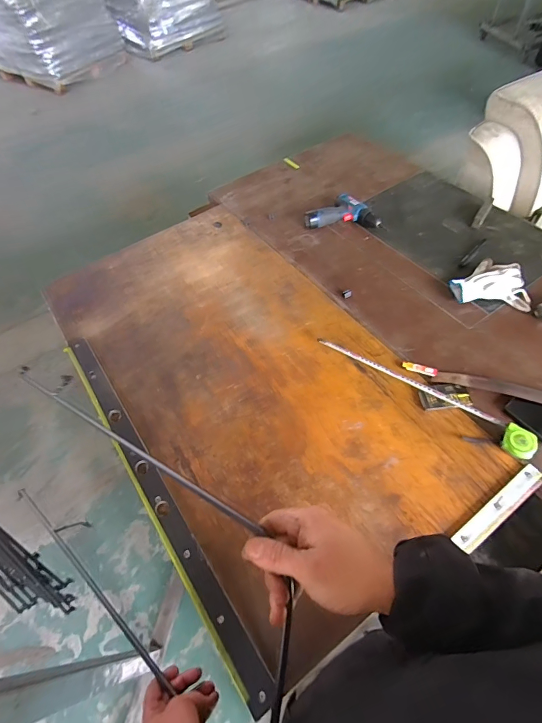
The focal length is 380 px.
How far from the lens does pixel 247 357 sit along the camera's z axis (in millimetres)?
936

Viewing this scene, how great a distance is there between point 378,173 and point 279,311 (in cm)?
69.1

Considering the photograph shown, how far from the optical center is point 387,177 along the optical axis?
51.44 inches

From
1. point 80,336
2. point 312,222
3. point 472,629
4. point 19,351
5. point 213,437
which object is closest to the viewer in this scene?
point 472,629

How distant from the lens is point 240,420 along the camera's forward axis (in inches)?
33.23

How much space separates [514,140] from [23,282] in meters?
2.408

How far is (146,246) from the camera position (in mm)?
1189

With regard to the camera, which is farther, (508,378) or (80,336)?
(80,336)

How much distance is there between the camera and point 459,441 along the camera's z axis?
0.772 meters

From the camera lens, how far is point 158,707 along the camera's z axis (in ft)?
1.720

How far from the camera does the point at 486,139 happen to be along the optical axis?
1306 mm

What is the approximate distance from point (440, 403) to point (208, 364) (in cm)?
53.7

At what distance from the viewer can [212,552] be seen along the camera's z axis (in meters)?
0.684

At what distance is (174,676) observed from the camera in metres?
0.571

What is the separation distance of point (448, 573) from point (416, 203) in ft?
3.983

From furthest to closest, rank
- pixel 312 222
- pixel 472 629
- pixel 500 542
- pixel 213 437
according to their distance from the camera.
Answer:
pixel 500 542 > pixel 312 222 > pixel 213 437 > pixel 472 629

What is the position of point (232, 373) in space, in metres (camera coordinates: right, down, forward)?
(-0.093, 0.030, 0.912)

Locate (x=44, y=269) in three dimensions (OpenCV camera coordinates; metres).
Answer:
(-1.330, -0.542, 2.230)

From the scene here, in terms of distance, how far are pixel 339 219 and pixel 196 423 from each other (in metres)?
0.775

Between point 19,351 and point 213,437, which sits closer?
point 213,437

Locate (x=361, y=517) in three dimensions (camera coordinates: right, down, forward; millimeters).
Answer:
(169, 292, 710)

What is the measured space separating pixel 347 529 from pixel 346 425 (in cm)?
45.6

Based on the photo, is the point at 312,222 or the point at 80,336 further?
the point at 312,222
